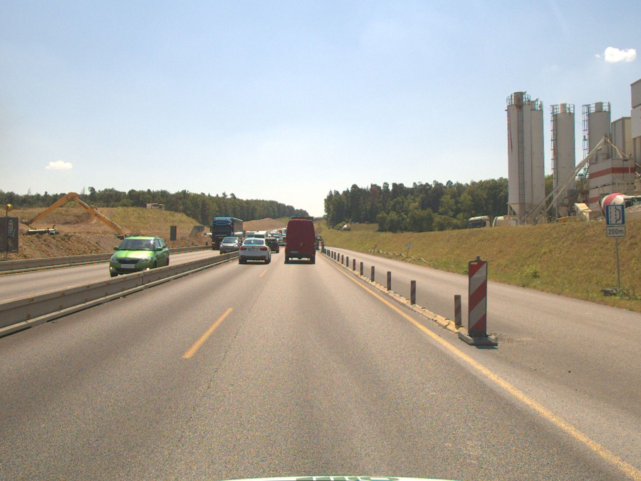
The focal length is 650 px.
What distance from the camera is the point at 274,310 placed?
13.8m

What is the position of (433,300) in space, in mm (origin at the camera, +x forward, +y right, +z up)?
(16701, 2917, -1473)

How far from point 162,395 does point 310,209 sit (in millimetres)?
72257

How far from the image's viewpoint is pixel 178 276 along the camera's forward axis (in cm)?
2411

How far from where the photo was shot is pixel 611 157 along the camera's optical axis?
68.1m

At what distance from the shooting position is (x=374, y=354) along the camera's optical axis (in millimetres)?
8688

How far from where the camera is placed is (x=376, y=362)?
828 cm

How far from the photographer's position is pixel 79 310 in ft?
42.8

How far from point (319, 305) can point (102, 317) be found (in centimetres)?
504

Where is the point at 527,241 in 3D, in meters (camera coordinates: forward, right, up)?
(37.72, 12.02, -0.05)

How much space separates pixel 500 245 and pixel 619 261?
15.9m

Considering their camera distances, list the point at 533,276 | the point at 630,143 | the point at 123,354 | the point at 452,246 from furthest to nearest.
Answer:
the point at 630,143 > the point at 452,246 > the point at 533,276 > the point at 123,354

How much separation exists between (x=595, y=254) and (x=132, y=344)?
23.7 meters

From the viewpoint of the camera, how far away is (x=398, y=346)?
936 cm

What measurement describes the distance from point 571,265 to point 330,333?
2079 centimetres

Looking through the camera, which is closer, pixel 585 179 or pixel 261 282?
pixel 261 282

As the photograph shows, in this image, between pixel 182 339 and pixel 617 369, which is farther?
pixel 182 339

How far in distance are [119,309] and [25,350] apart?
16.2 feet

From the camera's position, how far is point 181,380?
702cm

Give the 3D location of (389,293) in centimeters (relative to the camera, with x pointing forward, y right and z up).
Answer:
(1862, 197, -144)

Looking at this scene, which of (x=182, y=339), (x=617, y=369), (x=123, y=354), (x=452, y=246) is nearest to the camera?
(x=617, y=369)

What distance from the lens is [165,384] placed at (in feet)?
22.5

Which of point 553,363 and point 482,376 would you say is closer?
point 482,376
